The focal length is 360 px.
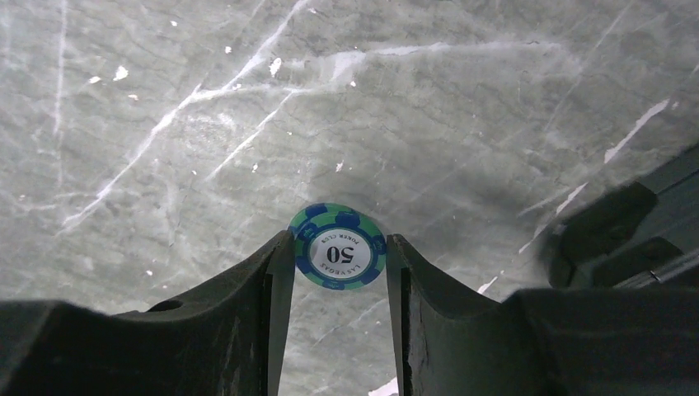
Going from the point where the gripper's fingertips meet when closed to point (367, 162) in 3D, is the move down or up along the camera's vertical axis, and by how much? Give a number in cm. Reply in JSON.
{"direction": "up", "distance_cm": 3.3}

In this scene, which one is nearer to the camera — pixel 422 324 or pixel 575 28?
pixel 422 324

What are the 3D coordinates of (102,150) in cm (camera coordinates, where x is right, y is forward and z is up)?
(-11.8, 16.5, 2.1)

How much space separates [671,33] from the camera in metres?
0.13

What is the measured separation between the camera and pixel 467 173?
0.507ft

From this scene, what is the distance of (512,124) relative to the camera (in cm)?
14.5

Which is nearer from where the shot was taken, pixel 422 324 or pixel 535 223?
pixel 422 324

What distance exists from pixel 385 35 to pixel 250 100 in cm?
6.1

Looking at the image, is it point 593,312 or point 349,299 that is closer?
point 593,312

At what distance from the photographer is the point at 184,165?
0.16m

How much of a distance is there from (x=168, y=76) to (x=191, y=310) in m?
0.12

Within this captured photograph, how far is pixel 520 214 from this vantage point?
0.523 ft

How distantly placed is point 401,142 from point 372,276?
0.06m

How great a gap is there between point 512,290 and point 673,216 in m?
0.08

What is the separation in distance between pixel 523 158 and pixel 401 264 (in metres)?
0.08

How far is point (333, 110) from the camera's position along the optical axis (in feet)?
0.49

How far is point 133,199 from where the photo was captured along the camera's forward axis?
0.17 metres

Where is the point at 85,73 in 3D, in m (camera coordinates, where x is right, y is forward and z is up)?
(-0.116, 0.152, 0.052)

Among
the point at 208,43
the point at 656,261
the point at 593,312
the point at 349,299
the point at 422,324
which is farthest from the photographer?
the point at 349,299

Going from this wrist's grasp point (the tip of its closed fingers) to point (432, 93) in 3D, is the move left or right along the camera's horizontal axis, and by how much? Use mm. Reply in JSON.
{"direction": "right", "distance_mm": 36}

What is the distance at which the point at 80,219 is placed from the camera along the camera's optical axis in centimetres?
18.1

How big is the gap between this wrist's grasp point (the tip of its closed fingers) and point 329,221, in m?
0.01

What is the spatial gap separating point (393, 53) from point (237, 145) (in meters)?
0.08

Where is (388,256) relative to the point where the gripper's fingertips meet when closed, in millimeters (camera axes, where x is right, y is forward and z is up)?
(18, -19, -3)

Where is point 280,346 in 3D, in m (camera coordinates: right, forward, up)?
(-0.024, 0.113, -0.048)

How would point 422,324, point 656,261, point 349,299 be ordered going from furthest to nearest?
point 349,299, point 656,261, point 422,324

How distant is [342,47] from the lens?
13.9 cm
